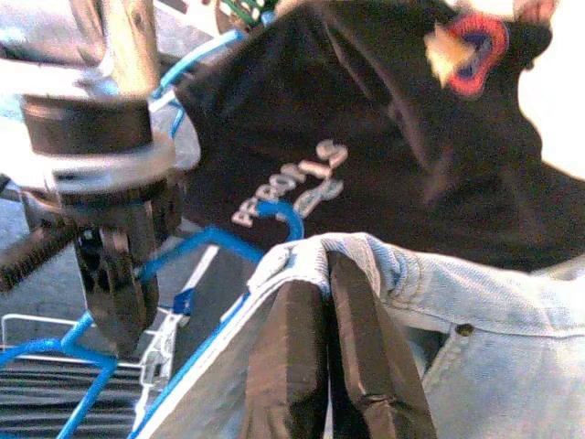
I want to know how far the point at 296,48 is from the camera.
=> 31.6 cm
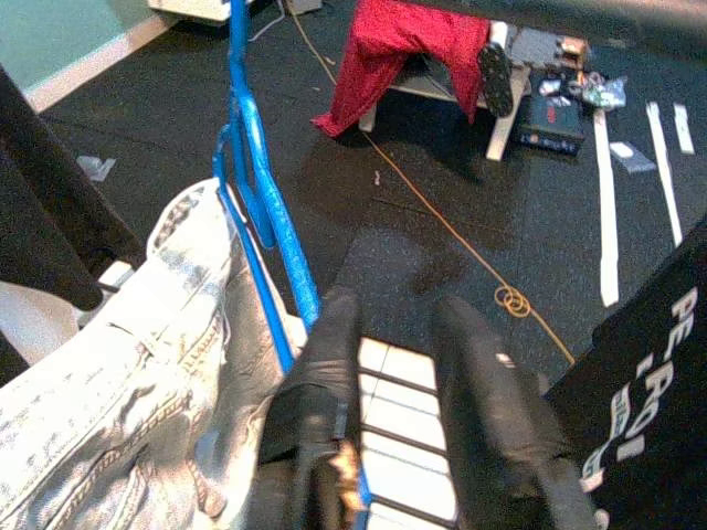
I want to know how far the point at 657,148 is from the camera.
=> 158.5 cm
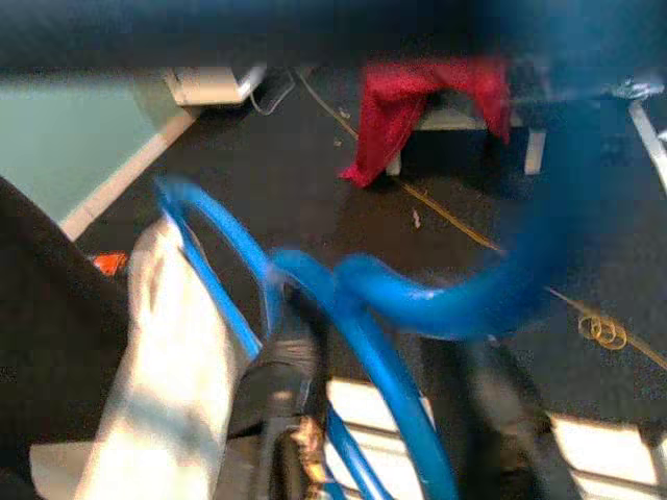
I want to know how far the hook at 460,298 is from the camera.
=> 5.6 cm
